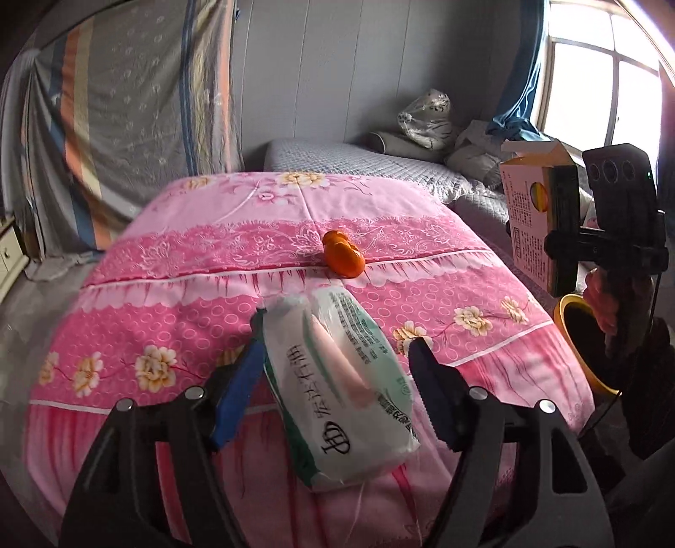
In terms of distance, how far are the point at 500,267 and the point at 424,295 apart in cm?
18.9

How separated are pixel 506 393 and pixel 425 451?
0.361 ft

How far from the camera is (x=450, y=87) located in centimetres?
167.9

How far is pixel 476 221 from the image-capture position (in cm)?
108.6

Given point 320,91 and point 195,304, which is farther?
point 320,91

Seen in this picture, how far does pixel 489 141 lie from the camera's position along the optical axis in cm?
150.3

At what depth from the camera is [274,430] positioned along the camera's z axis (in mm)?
161

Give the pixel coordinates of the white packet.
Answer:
(340, 388)

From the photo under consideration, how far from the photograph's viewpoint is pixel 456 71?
157.7 centimetres

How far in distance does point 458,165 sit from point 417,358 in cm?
192.1

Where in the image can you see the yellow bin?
(570,337)

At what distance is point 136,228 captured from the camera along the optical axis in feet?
1.169

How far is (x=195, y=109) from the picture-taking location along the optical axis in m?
0.985

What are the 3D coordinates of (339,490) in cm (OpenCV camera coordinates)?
(0.1, 14.5, 12.9)

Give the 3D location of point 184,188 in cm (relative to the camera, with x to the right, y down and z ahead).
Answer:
(-35.6, -19.9, 50.3)

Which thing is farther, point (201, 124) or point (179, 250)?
point (201, 124)

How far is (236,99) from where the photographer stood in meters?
1.396

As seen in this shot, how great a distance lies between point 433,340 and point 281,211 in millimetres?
335

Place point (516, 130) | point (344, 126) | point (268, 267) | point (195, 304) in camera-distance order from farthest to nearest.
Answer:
1. point (344, 126)
2. point (516, 130)
3. point (268, 267)
4. point (195, 304)
